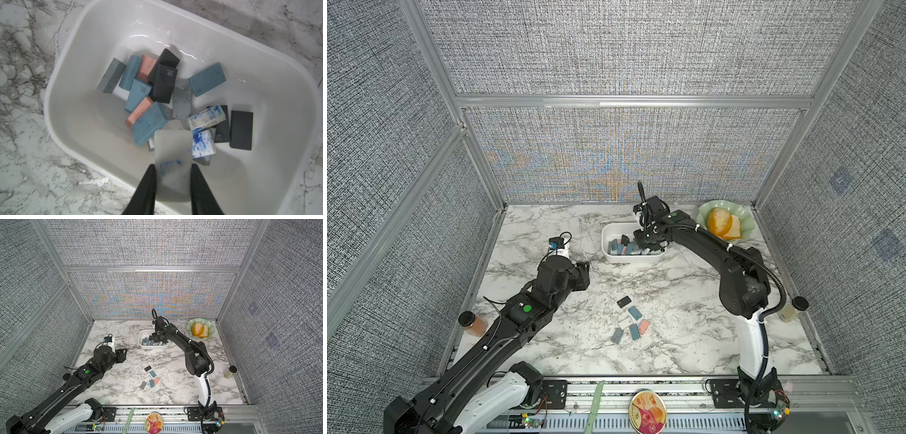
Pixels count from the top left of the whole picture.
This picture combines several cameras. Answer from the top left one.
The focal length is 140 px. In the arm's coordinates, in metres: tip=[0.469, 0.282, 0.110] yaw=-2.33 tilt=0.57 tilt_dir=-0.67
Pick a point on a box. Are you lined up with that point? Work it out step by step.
Box: pixel (86, 129)
Where the gripper would land: (175, 173)
Gap right in the image ≈ -0.108 m
Gap up in the image ≈ 0.020 m
Image right, in the arm's axes = (cos(yaw), sin(yaw)) = (cos(-2.33), sin(-2.33)) = (-0.688, -0.725)
Image up, in the arm's axes = (-sin(yaw), cos(yaw)) = (0.725, -0.688)
Move = gap right × image right + gap up × image up = -0.108 × (-0.688, -0.725) + 0.020 × (0.725, -0.688) = (0.089, 0.065) m
Target = tip + move = (0.469, 0.282) + (0.089, 0.065) = (0.558, 0.347) m
Length of the move = √(0.089² + 0.065²) = 0.110 m
Lined up (within 0.02 m)? 0.110 ≥ 0.02, so no
